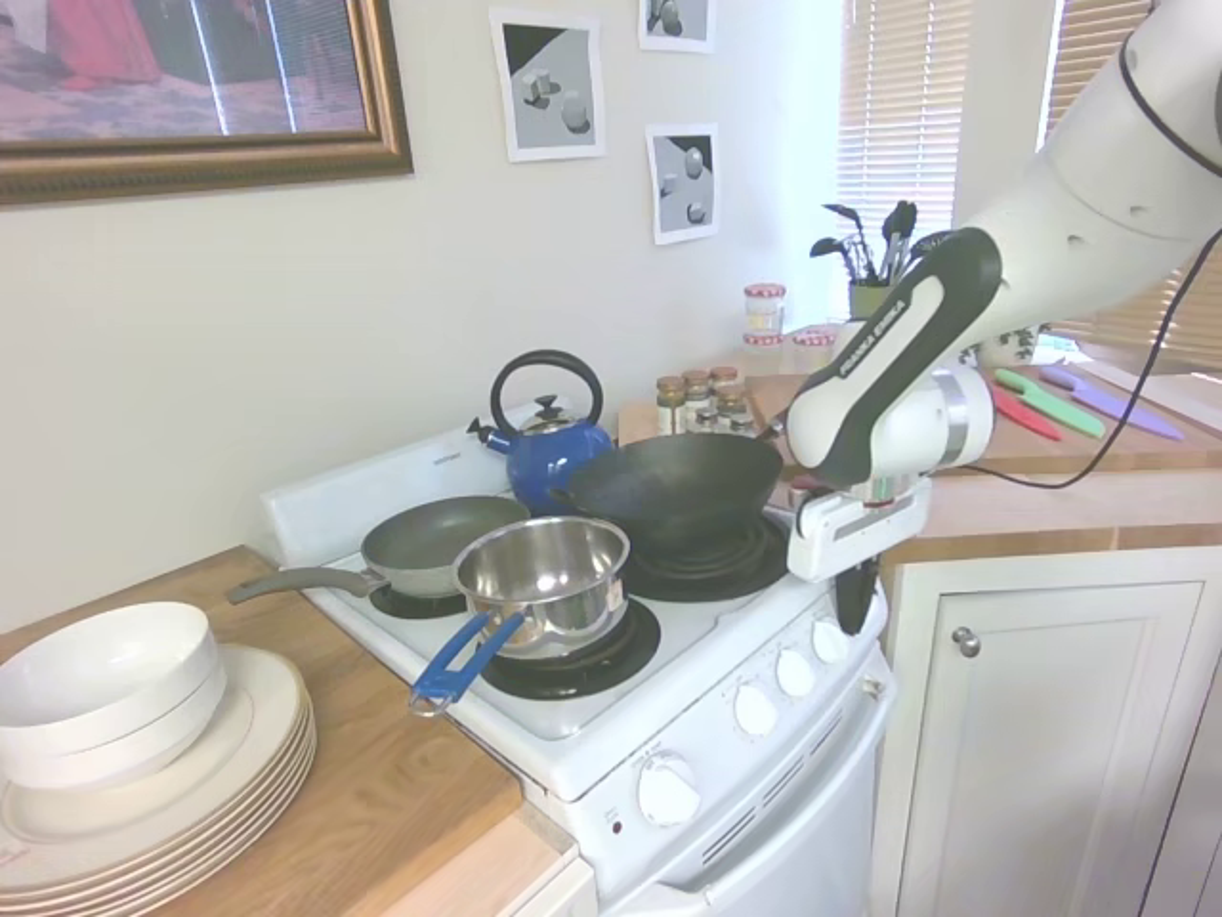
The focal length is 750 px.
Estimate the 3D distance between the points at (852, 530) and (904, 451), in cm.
16.6
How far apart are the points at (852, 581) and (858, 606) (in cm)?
3.6
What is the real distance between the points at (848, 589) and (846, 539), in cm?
7.9
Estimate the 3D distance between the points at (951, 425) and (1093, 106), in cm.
26.3
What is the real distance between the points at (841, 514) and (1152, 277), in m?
0.34
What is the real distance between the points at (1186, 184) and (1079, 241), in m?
0.06
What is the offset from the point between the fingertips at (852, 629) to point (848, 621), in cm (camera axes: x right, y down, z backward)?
-0.8, -1.1, 1.2
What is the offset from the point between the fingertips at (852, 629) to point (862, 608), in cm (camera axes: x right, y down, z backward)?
0.4, -2.7, 2.0
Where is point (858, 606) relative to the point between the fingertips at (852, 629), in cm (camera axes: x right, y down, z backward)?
-0.2, -3.1, 2.5
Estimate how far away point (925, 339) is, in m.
0.52
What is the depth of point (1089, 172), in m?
0.43
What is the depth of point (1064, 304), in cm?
47.9
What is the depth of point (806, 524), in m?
0.73
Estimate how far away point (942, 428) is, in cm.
62.1
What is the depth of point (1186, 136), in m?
0.39
